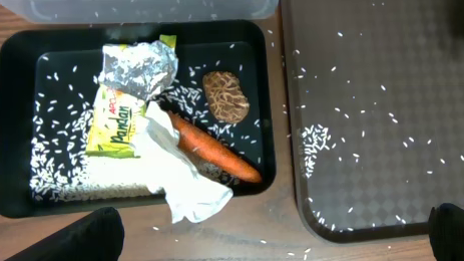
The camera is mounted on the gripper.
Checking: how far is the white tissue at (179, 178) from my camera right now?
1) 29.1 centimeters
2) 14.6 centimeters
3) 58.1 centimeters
1
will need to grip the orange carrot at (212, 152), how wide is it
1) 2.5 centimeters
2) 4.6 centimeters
1
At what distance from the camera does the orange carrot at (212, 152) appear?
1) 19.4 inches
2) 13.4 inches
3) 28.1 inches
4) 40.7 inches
2
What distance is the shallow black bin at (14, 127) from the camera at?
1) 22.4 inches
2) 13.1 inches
2
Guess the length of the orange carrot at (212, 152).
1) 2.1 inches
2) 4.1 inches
2
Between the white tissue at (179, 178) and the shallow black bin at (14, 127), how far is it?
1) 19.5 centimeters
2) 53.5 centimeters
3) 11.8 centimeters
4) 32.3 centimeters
1
